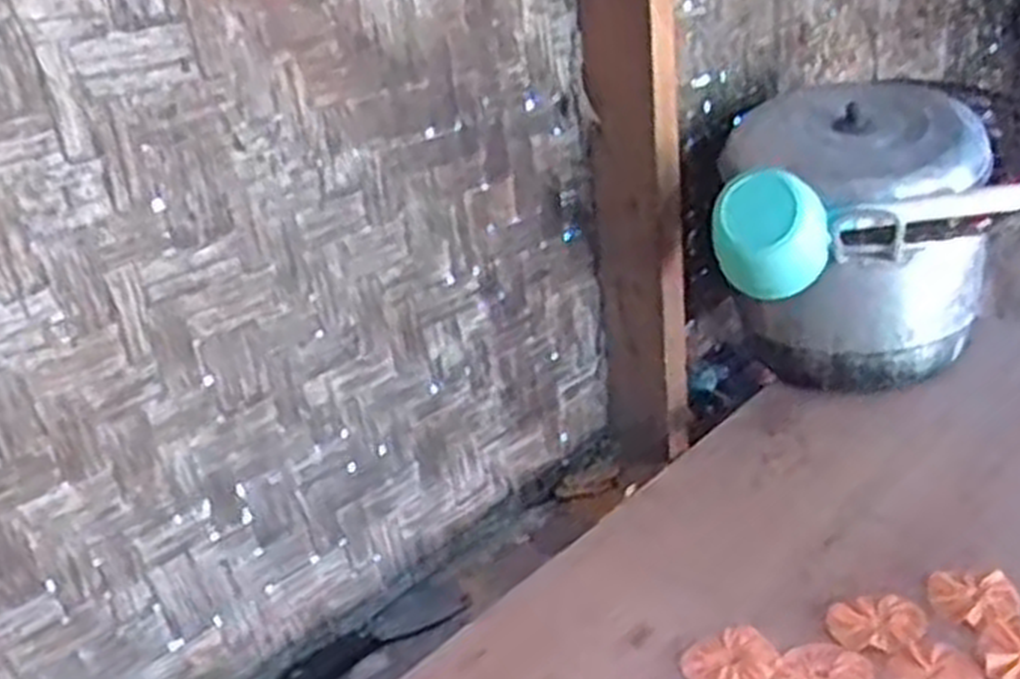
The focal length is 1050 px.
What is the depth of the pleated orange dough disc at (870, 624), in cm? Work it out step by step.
Edges: (823, 624), (928, 624)
Actual size: about 8.8 cm
Size in the image = 928 - 823 = 105 px
Distance = focal length * actual size / size in the image = 1050 * 8.8 / 105 = 88.0 cm
